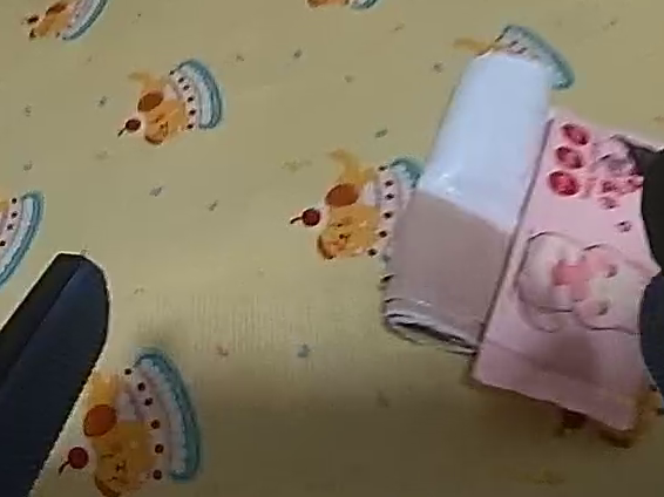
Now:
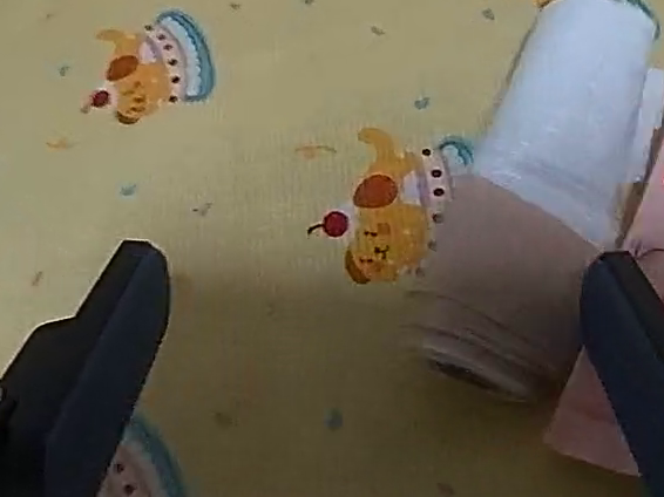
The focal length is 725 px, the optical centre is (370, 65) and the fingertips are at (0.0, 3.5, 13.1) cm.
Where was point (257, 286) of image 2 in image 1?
[250, 260]
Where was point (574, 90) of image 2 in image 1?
[490, 124]
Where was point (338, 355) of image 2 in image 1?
[309, 308]
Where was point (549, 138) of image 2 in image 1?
[473, 159]
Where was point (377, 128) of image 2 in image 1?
[344, 150]
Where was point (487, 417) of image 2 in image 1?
[424, 353]
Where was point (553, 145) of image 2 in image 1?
[476, 164]
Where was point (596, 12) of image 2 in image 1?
[513, 65]
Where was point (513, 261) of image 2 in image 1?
[444, 245]
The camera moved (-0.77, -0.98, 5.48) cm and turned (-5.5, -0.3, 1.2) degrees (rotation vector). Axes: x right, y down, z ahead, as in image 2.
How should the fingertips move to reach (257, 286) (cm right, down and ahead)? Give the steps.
In image 1: (250, 260)
Lens distortion: small
With the camera's turn undone = (250, 260) rotated by (5.5, 0.3, -1.2) degrees = (260, 189)
Shift in y = 189 − 286 = -97 px
Pixels from centre = 189 − 65 = 124 px
Depth = (focal length × move down − pixels from centre × move ahead) / shift = (725 × (-0.98) − 124 × 5.48) / (-97) = (-710.5 − 679.52) / (-97) = -1390.02 / (-97) = 14.3 cm
Right of the camera ≈ -2.3 cm
Down from the camera ≈ 4.5 cm
From the fingertips = (right, down, depth) − fingertips = (-2.3, 4.5, 14.3) − (0.0, 3.5, 13.1) = (-2.3, 1.0, 1.2) cm
If I closed now, would that point be between the fingertips? maybe
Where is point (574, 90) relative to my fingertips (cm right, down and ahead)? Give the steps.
In image 1: (490, 124)
Lens distortion: small
With the camera's turn undone = (490, 124) rotated by (5.5, 0.3, -1.2) degrees = (494, 52)
Shift in x = 494 − 574 = -80 px
Pixels from centre = 494 − 370 = 124 px
Depth = (focal length × move right − pixels from centre × move ahead) / shift = (725 × (-0.77) − 124 × 5.48) / (-80) = (-558.25 − 679.52) / (-80) = -1237.77 / (-80) = 15.5 cm
Right of the camera ≈ 4.5 cm
Down from the camera ≈ 0.6 cm
From the fingertips = (right, down, depth) − fingertips = (4.5, 0.6, 15.5) − (0.0, 3.5, 13.1) = (4.5, -2.9, 2.4) cm
If I closed now, would that point be between the fingertips? no
